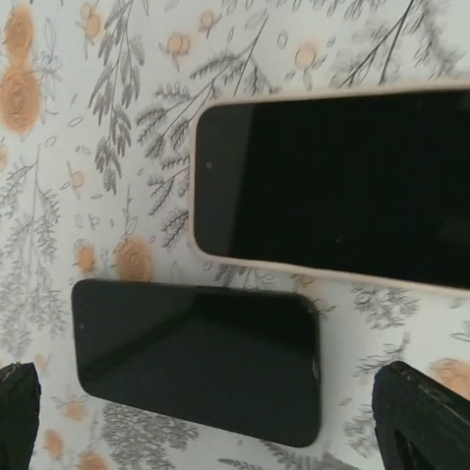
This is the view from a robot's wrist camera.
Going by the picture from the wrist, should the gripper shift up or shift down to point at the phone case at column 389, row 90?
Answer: Go up to aim at the phone case at column 389, row 90.
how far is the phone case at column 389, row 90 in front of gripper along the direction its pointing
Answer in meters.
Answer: Roughly 0.095 meters ahead of the tips.
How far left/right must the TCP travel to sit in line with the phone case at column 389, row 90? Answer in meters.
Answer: Approximately 0.069 meters right.
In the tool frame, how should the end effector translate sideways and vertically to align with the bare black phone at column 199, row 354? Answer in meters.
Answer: To line the gripper up with the bare black phone at column 199, row 354 in its own frame, it should move 0.002 meters left and 0.075 meters down.
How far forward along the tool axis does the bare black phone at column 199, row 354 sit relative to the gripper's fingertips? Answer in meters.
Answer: Close to 0.097 meters.
